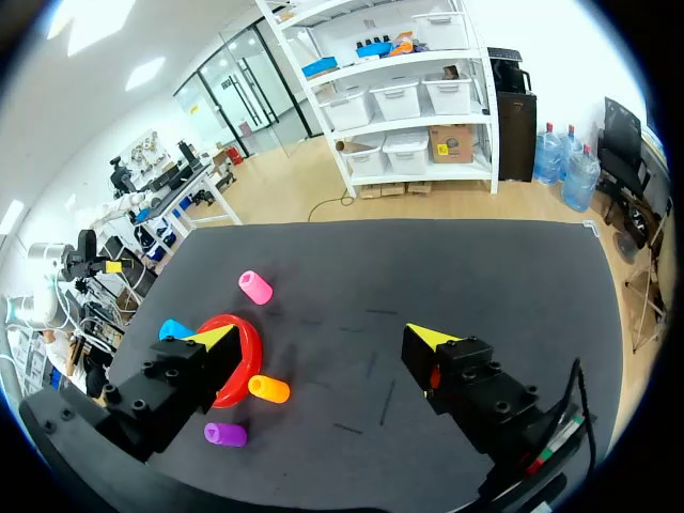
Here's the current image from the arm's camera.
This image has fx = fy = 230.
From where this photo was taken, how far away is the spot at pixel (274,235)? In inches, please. around 20.4 in
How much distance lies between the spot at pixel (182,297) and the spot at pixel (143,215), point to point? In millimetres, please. around 1812 mm
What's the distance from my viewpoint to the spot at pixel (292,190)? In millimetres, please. around 2243 mm
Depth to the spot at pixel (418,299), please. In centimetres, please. around 28.6 cm
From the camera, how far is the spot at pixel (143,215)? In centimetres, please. around 160.3 cm
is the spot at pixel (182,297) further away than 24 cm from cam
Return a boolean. true
